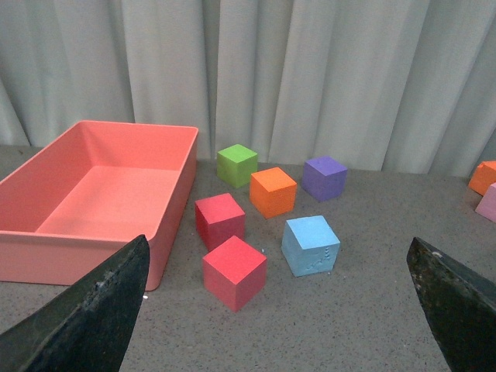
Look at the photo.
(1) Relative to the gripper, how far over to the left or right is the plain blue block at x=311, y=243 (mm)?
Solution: right: 77 millimeters
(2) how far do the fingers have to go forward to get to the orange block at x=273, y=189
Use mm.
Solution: 378 millimeters
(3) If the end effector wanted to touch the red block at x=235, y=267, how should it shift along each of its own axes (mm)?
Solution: left: 25 millimeters, down: 205 millimeters, forward: 203 millimeters
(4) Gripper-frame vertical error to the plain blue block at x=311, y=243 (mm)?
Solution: down: 206 millimeters
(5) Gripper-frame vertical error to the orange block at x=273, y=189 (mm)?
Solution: down: 195 millimeters
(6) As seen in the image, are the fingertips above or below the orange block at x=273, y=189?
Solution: below
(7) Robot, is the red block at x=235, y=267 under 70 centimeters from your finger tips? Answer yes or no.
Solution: yes
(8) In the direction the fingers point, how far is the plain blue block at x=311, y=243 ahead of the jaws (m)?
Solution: 0.250 meters
